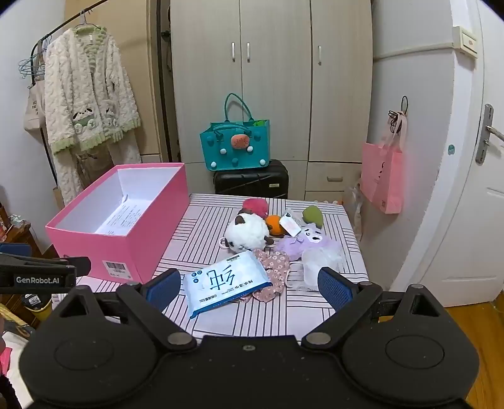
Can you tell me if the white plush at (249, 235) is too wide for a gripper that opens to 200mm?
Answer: nope
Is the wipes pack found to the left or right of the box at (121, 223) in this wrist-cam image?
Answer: right
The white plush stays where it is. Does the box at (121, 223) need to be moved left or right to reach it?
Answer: right
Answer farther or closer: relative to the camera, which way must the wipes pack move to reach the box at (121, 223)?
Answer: farther
